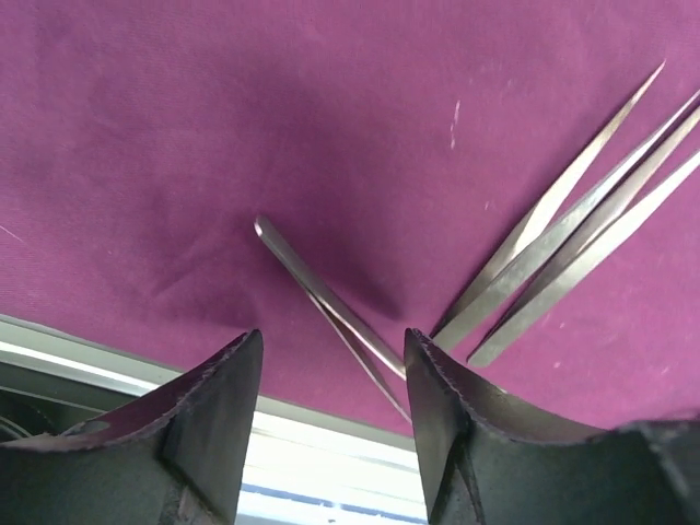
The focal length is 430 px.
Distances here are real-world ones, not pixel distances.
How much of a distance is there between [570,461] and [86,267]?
0.471 ft

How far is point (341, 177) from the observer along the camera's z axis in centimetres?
12.3

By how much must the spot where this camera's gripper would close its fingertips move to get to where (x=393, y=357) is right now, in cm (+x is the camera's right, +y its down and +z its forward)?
(2.3, 1.2, 2.2)

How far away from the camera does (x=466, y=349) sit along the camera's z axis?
17.3cm

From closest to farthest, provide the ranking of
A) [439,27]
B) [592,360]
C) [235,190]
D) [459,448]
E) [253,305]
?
[459,448] → [439,27] → [235,190] → [253,305] → [592,360]

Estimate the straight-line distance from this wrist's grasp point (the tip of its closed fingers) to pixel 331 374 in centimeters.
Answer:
3.3

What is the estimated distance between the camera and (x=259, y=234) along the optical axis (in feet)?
0.431

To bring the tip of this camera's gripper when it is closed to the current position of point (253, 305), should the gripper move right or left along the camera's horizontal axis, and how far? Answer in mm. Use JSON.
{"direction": "left", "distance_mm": 28}

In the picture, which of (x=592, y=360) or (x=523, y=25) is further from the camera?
(x=592, y=360)

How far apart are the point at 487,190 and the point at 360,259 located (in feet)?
0.149

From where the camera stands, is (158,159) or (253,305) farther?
(253,305)

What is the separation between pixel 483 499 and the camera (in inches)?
2.55

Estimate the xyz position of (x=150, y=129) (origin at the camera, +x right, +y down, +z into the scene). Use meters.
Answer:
(-0.054, -0.036, 0.111)

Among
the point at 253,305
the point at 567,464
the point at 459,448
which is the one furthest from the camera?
the point at 253,305

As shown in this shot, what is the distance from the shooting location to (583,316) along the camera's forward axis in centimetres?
16.6

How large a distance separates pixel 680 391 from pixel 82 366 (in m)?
0.264

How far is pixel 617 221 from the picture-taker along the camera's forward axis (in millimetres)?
137

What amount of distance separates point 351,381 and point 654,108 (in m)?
0.139

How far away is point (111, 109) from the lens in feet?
0.353

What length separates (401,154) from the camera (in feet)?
0.396

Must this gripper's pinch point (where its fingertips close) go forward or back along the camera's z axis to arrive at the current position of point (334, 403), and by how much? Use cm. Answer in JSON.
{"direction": "forward", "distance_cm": 3.8}

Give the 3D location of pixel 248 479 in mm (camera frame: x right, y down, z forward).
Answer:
(-57, 113, 223)

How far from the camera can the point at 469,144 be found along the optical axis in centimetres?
12.0

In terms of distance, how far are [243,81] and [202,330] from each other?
90 mm

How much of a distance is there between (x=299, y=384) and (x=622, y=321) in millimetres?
134

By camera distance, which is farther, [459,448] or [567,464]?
[459,448]

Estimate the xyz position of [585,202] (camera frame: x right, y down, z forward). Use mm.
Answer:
(72, -20, 133)
